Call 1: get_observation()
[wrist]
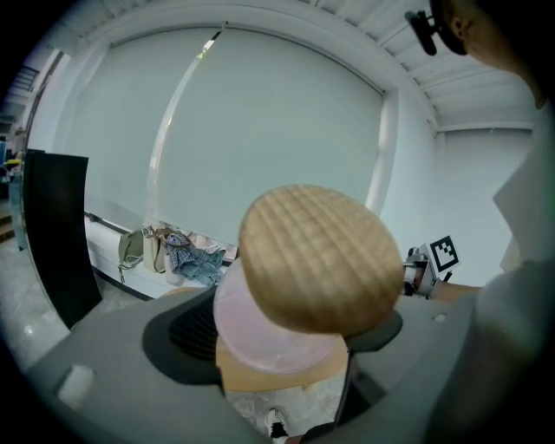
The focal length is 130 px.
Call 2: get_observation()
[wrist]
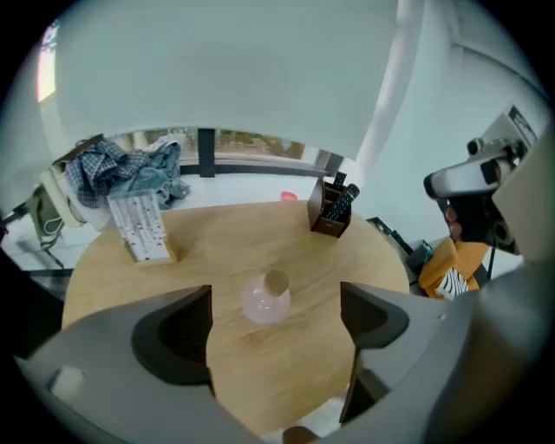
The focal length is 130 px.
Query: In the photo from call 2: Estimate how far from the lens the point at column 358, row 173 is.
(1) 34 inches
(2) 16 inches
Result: (1) 34 inches
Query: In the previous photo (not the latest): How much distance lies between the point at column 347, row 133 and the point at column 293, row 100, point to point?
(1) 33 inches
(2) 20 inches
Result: (2) 20 inches
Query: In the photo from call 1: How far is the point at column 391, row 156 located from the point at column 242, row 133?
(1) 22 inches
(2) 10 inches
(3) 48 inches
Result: (3) 48 inches
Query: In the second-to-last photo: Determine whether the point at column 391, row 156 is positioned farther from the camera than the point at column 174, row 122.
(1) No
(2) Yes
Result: (2) Yes
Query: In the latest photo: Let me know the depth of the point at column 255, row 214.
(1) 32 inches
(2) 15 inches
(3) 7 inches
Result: (2) 15 inches
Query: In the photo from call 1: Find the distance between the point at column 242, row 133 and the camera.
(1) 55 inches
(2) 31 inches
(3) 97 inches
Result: (2) 31 inches
